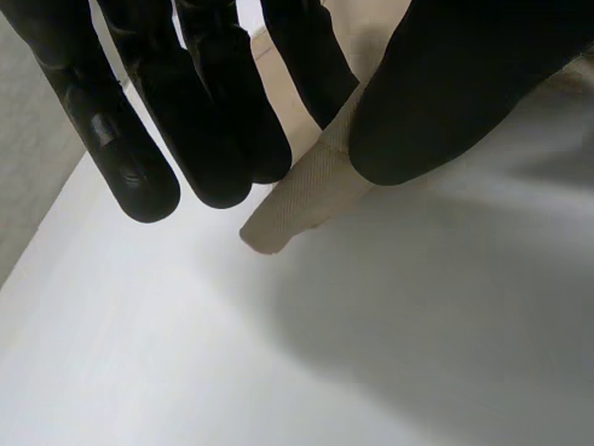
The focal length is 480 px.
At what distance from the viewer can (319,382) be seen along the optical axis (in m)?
0.156

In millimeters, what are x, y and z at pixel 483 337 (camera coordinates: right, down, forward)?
(49, 30, 128)

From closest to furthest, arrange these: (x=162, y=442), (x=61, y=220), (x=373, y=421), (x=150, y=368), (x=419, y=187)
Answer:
(x=373, y=421) → (x=419, y=187) → (x=162, y=442) → (x=150, y=368) → (x=61, y=220)

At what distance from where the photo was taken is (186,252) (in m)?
0.260

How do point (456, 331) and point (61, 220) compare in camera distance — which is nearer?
point (456, 331)

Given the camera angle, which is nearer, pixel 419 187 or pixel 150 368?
pixel 419 187

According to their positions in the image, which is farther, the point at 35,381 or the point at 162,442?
the point at 35,381

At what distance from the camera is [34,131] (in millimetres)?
533

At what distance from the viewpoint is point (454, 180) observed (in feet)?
0.528

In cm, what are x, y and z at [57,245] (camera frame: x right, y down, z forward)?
(-23.2, 2.2, 44.8)

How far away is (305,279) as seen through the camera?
0.185 meters

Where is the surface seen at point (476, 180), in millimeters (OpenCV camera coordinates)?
(57, -14, 155)

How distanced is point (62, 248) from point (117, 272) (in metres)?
0.154

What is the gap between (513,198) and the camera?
14.3 centimetres

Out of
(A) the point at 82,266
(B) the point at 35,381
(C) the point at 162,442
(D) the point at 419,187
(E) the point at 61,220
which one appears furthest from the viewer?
(E) the point at 61,220

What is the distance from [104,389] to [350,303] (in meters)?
0.157

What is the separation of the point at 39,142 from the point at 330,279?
0.493m

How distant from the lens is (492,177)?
152 mm

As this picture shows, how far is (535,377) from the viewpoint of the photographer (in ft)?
0.378

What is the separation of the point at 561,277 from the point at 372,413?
0.208 feet

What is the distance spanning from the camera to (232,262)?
22.4cm

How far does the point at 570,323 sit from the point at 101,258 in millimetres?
311

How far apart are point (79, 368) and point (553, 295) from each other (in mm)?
260
